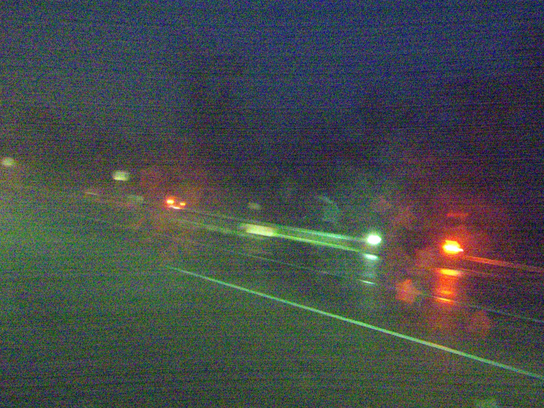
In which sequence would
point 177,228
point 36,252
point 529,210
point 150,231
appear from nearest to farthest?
point 529,210 < point 36,252 < point 150,231 < point 177,228

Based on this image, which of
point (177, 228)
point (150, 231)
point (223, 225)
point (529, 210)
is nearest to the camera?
point (529, 210)

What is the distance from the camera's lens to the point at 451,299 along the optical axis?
308 inches

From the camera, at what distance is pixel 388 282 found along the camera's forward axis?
8657 millimetres

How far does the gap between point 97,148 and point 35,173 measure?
32.2 ft

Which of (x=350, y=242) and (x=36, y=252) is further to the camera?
(x=350, y=242)

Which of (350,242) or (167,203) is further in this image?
(167,203)

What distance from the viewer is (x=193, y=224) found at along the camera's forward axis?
18.3m

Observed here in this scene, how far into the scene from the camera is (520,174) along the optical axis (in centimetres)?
155

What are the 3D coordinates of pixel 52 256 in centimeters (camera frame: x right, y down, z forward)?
(-451, 106, 709)

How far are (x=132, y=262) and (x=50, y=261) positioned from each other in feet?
4.90

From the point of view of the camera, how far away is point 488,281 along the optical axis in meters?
11.7

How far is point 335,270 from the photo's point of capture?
381 inches

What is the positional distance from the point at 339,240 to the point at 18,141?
2981 cm

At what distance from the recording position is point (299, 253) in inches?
523

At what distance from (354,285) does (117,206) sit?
79.3 feet

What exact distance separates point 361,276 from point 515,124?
8.07 m

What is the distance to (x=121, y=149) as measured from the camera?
27562 mm

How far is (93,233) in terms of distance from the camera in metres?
11.2

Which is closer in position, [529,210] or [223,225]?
[529,210]

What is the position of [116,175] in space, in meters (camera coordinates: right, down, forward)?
(-12.47, -2.18, 27.45)

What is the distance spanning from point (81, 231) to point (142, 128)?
17.8 meters

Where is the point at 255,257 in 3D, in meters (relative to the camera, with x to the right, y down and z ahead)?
(-0.51, 1.65, 10.74)
